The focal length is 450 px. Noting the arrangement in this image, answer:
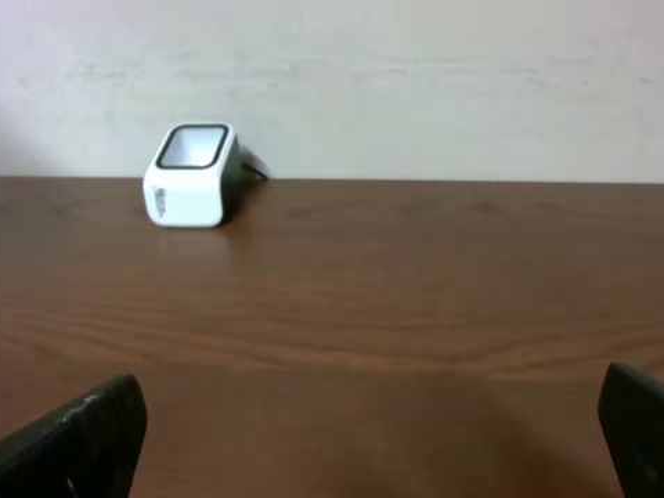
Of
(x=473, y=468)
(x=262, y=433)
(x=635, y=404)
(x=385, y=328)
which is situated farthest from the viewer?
(x=385, y=328)

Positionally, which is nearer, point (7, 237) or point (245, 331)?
point (245, 331)

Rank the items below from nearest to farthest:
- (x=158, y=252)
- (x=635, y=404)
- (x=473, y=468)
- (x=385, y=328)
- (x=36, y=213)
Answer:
(x=635, y=404) → (x=473, y=468) → (x=385, y=328) → (x=158, y=252) → (x=36, y=213)

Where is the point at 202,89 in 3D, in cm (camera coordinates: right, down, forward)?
(-16.4, -20.5, 58.5)

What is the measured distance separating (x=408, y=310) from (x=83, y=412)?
312 millimetres

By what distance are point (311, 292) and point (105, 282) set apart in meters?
0.200

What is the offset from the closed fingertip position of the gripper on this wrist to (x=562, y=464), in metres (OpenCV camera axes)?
(0.125, 0.089, 0.152)

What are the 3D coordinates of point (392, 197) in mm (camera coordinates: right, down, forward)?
(76, -65, 559)

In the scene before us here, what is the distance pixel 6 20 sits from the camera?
0.577 meters

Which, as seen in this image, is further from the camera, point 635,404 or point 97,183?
point 97,183

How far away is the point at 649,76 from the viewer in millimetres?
498

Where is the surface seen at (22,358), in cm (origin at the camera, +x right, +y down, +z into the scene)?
(-23.6, 8.4, 35.8)

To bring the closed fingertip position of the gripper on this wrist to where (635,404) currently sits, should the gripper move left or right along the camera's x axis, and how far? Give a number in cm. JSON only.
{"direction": "right", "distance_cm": 5.0}

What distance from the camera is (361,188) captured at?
0.586 meters

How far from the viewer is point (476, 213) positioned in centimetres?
50.6

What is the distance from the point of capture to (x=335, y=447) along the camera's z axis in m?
0.270

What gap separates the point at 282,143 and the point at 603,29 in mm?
407

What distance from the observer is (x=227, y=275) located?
1.432 ft

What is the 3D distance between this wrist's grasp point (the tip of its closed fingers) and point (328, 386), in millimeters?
225

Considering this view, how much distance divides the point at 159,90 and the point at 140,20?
0.082m

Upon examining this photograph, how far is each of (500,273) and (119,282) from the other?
357 mm

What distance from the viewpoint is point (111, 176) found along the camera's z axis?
26.44 inches

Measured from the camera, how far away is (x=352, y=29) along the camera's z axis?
52.2 centimetres

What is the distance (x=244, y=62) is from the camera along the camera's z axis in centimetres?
56.0

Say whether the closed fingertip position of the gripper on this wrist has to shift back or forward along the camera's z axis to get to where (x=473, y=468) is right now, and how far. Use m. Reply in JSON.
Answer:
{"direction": "forward", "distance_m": 0.156}

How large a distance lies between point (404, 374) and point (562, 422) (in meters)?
0.104

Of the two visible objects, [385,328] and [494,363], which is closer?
[494,363]
